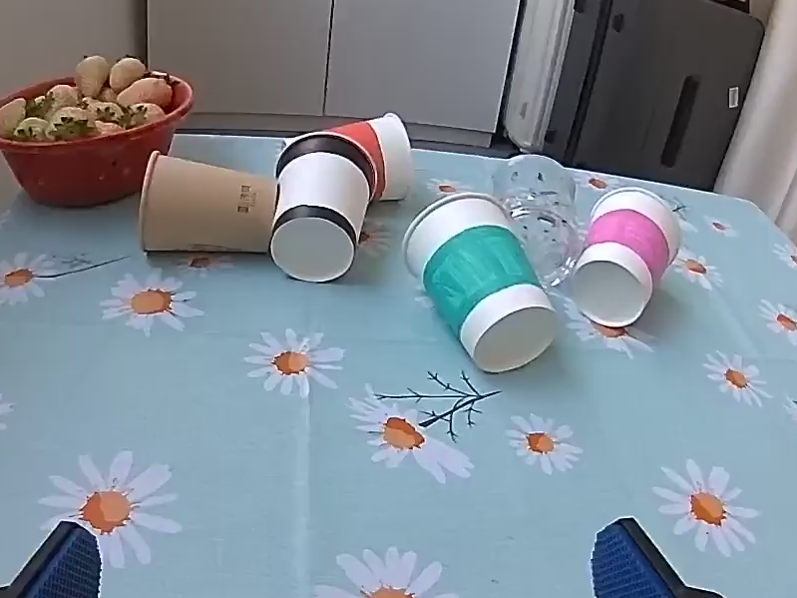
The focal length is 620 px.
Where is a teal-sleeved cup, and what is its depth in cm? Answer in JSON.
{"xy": [460, 249], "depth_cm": 35.1}
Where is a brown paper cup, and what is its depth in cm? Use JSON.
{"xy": [195, 209], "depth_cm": 38.7}
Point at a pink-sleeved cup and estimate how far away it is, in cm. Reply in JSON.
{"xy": [632, 240], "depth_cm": 38.6}
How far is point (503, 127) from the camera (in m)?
1.710
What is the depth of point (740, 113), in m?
1.142
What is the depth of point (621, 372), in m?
0.372
